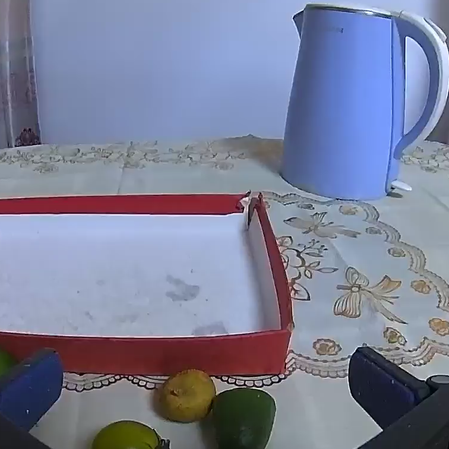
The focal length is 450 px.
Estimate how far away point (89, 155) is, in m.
0.619
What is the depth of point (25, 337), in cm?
22.9
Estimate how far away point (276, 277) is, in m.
0.302
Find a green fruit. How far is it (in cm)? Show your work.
Pixel: (244, 412)
Endpoints: (212, 427), (272, 427)
Size in pixels = 272 - 212 = 60 px
Real size ≈ 2.8 cm
Distance = focal length · real size / size in pixels = 450 · 2.8 / 60 = 21.0 cm
